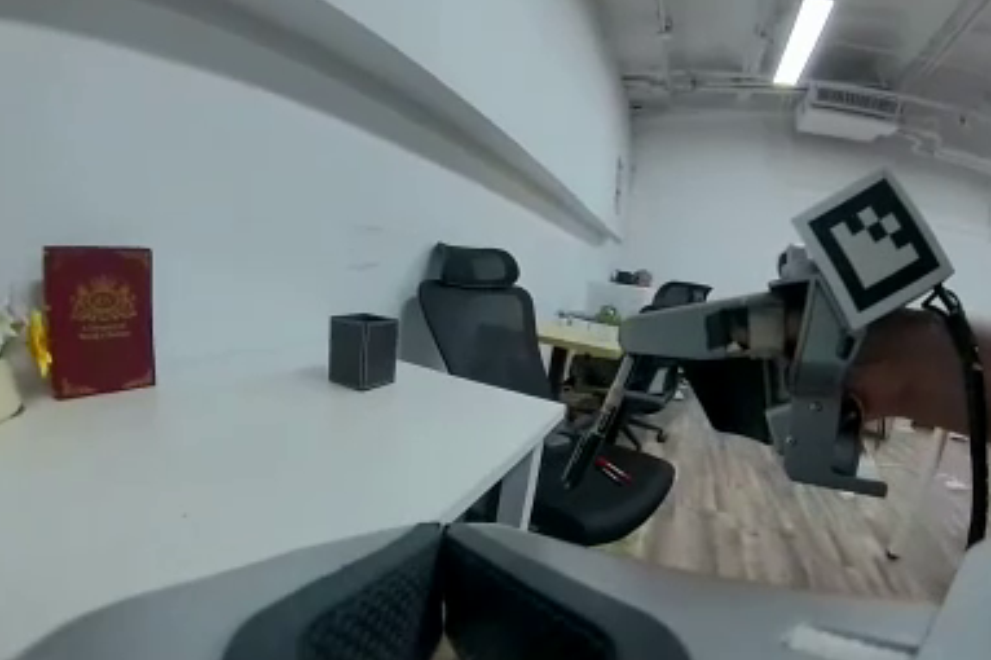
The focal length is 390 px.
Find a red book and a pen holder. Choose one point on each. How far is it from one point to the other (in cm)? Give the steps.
Red book: at (97, 319), depth: about 46.0 cm
Pen holder: at (363, 350), depth: about 62.6 cm
Difference in the image plane: about 37.8 cm
Depth difference = 62.6 - 46.0 = 16.6 cm
Total distance = sqrt(difference in the image plane^2 + depth difference^2) = sqrt(37.8^2 + 16.6^2) = 41.3 cm
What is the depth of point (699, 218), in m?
3.639
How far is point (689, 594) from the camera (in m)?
0.064
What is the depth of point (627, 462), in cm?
107.8
